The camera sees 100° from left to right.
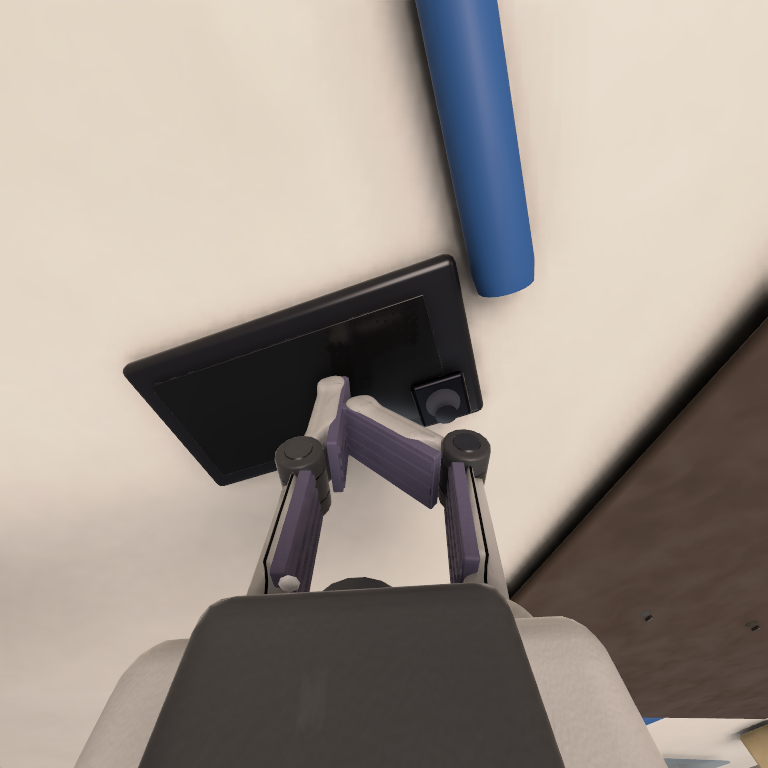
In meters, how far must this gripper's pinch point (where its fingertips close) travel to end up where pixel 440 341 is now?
0.054

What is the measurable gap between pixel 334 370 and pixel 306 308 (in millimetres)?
33

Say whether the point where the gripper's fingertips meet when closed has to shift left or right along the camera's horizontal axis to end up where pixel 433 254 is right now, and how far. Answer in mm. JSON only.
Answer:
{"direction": "right", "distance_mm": 28}

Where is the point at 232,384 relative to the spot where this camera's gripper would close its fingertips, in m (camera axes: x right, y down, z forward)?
(-0.070, -0.014, 0.025)

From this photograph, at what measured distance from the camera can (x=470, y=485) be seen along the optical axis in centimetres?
8.8

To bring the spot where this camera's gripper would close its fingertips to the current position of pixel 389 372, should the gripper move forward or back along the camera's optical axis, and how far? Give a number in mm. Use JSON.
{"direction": "forward", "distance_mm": 28}

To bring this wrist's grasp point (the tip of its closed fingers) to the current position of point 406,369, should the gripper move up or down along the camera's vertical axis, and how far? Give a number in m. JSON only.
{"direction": "up", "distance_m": 0.021}

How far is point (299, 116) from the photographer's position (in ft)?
0.394

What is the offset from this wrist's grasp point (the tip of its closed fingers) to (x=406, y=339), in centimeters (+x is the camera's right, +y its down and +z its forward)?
(1.6, -3.5, 1.9)

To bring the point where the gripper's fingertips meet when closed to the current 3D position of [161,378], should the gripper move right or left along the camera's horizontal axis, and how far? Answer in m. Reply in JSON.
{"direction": "left", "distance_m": 0.104}

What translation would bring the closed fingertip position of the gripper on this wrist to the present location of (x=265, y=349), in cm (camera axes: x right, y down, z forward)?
(-5.0, -3.0, 1.7)

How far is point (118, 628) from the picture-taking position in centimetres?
29.2

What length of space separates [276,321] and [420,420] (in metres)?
0.092

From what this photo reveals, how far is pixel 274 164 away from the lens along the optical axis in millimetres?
127

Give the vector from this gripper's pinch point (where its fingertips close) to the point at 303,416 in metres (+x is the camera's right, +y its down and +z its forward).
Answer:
(-0.037, 0.004, 0.038)

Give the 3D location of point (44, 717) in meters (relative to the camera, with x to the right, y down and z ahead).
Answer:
(-0.400, 0.393, 0.381)

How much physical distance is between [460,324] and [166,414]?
158 mm

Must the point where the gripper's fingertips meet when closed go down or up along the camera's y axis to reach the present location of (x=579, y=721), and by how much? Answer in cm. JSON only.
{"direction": "down", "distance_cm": 2.7}

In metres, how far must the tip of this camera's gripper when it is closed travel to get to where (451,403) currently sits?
0.053

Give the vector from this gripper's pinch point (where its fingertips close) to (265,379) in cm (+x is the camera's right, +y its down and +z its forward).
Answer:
(-5.3, -1.6, 2.5)
